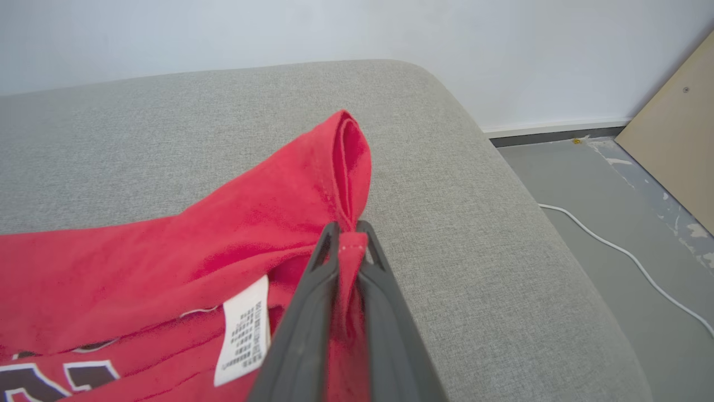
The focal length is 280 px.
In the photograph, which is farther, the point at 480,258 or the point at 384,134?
the point at 384,134

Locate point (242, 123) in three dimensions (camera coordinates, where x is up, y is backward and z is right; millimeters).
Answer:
(93, -261, -109)

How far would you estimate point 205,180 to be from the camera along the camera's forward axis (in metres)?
0.21

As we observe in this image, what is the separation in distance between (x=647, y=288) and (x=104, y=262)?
0.89 m

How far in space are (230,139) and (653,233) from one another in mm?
934

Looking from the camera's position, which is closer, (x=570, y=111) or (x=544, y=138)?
(x=570, y=111)

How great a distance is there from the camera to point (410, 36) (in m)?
0.48

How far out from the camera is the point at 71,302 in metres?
0.15

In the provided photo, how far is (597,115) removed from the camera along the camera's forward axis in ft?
2.38

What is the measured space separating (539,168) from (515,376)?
74.7cm

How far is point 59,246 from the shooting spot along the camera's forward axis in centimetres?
16.7

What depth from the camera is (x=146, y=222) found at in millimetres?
178

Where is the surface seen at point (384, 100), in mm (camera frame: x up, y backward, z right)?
(136, -306, 31)

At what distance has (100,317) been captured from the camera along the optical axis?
0.465 feet

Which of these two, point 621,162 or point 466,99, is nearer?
point 466,99

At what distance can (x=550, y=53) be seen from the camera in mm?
557

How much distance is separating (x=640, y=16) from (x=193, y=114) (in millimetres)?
857
